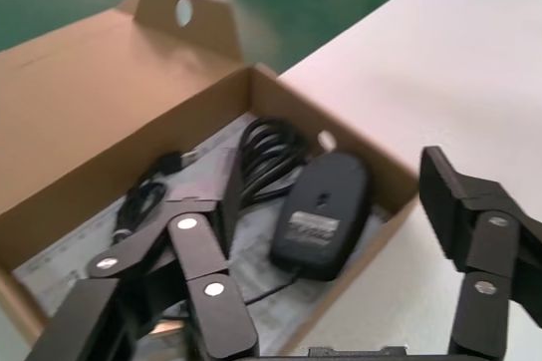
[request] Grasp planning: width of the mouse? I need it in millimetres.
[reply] 58 mm.
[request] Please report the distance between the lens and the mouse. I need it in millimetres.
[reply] 302 mm.
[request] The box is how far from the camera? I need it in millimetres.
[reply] 315 mm.
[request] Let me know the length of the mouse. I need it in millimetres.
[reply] 99 mm.
